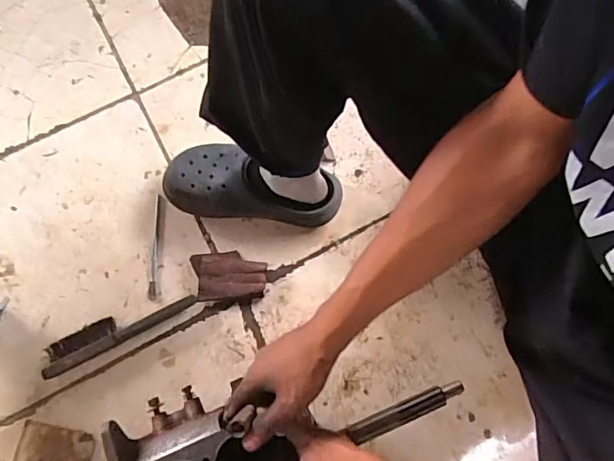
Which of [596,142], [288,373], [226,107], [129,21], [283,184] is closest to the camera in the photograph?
[596,142]

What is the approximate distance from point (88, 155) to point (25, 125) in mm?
132

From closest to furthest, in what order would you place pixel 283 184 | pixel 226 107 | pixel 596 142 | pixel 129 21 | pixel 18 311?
1. pixel 596 142
2. pixel 226 107
3. pixel 283 184
4. pixel 18 311
5. pixel 129 21

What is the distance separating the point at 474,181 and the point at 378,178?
1.446 ft

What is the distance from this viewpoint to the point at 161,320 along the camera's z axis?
2.507 feet

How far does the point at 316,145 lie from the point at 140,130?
1.352 feet

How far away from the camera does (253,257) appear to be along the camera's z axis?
0.796 metres

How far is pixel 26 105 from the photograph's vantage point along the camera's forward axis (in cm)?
86.5

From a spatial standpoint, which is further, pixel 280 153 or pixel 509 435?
pixel 509 435

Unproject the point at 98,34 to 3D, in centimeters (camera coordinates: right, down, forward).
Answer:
(-37.9, -35.7, 89.0)

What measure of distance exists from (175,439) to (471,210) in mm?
402

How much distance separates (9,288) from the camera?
0.791 m

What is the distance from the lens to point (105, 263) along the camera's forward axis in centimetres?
79.9

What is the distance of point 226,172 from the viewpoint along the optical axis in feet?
2.446

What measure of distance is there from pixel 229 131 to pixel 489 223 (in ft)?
1.107

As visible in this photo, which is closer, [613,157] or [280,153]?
[613,157]

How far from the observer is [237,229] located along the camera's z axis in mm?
802

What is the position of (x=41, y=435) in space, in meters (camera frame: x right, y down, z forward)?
(-0.378, 0.290, 0.736)

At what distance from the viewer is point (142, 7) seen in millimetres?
899

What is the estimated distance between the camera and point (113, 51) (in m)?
0.885

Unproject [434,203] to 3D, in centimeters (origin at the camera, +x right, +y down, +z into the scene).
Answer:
(10.0, -2.2, 39.6)

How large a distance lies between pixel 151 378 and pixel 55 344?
0.149m

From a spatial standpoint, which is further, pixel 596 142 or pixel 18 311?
pixel 18 311
